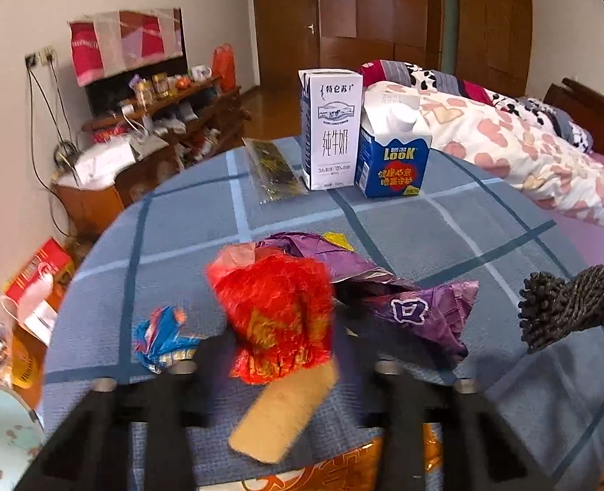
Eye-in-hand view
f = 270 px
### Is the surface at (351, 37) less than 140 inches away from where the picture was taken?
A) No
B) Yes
B

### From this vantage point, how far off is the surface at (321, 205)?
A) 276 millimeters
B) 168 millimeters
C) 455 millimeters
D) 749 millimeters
A

